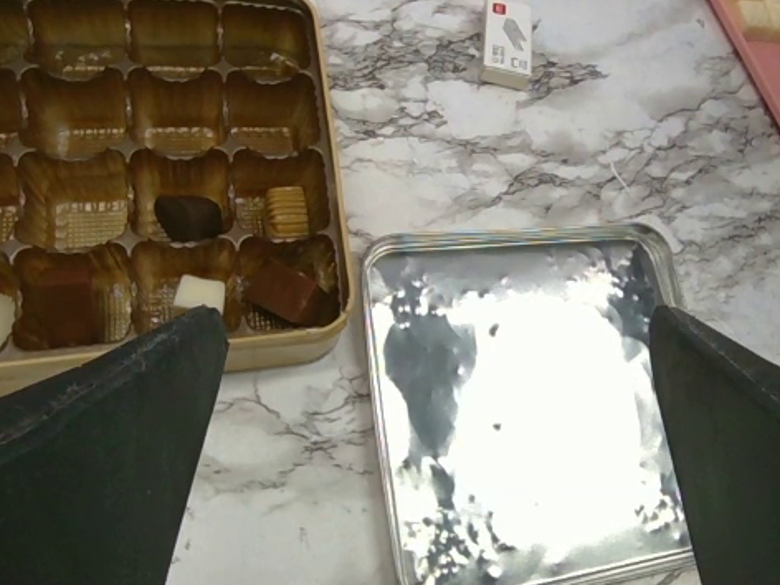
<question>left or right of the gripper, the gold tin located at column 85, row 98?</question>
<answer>left</answer>
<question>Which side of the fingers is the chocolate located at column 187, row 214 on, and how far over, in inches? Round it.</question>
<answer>5 left</answer>
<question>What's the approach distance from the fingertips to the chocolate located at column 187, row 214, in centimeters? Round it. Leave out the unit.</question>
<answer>14</answer>
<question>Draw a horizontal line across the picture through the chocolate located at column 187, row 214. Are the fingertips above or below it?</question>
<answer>below</answer>
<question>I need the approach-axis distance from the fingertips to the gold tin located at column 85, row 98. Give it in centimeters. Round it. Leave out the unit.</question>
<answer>18</answer>
